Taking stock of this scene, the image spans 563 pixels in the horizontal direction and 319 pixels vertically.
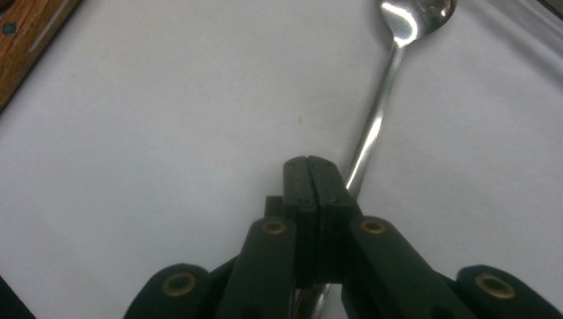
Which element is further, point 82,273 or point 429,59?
point 429,59

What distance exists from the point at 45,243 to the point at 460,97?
17.7 cm

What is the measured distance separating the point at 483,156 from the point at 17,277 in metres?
0.187

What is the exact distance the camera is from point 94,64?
123 mm

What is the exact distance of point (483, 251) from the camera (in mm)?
111

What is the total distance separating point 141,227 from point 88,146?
4.0 cm

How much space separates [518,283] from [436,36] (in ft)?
0.371

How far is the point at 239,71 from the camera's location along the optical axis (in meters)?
0.125

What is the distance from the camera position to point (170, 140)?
11.8cm

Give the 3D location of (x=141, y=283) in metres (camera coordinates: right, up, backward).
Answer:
(-0.052, -0.046, -0.106)

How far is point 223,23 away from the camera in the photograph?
129 millimetres

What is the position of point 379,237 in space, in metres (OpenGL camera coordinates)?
(0.022, -0.018, -0.065)

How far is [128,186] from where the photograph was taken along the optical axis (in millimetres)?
113

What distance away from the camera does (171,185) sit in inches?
4.48

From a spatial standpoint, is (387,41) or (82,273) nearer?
(82,273)

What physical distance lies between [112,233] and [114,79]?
64mm

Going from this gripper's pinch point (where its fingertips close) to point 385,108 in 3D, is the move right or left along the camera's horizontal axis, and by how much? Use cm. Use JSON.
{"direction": "right", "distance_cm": 3.6}

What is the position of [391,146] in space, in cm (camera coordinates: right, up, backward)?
(4.5, 0.5, -11.9)

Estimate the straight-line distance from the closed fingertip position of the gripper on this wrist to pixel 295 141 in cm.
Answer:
1.6

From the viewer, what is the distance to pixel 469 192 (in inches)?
4.57

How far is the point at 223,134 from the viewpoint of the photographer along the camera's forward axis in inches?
4.67

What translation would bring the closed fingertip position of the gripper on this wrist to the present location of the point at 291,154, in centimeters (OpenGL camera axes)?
(-0.5, 0.8, -0.6)

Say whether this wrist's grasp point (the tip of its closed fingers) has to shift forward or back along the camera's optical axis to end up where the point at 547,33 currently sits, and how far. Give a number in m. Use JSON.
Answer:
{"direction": "forward", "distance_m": 0.019}

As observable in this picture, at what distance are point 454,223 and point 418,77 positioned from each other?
0.063 meters
